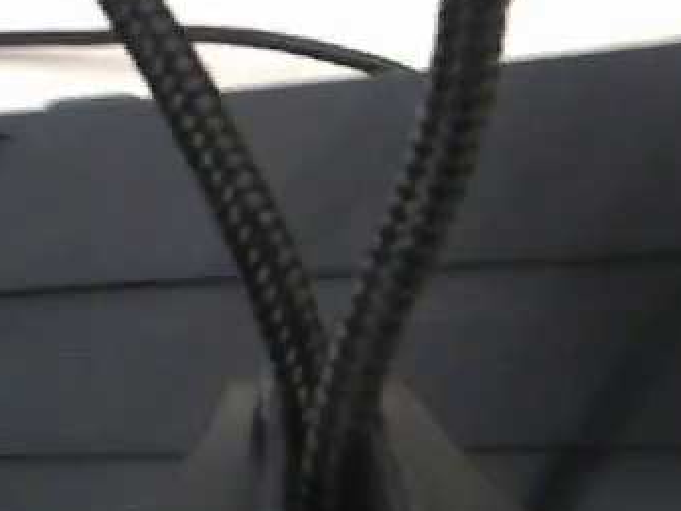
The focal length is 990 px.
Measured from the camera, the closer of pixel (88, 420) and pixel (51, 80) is pixel (88, 420).
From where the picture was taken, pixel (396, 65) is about 31.6 centimeters away.
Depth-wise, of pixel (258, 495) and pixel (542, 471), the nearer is pixel (258, 495).
